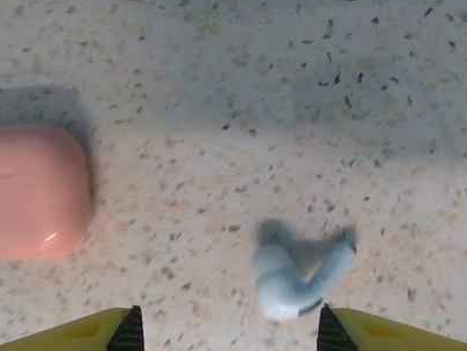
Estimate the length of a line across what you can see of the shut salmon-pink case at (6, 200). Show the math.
Physical span ≈ 4.3 cm
Edge pixels: (1, 126), (10, 259)
Apparent span = √((10 - 1)² + (259 - 126)²) = 133 px
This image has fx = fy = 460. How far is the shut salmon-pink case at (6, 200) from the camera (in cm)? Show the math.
Distance from the camera = focal length · physical span / apparent span = 460 · 4.3 / 133 = 14.9 cm
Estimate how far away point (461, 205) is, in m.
0.13
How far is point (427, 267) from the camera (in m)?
0.13
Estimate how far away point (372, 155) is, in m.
0.13
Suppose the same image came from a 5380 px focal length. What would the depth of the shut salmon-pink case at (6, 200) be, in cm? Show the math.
Distance from the camera = focal length · physical span / apparent span = 5380 · 4.3 / 133 = 173.9 cm
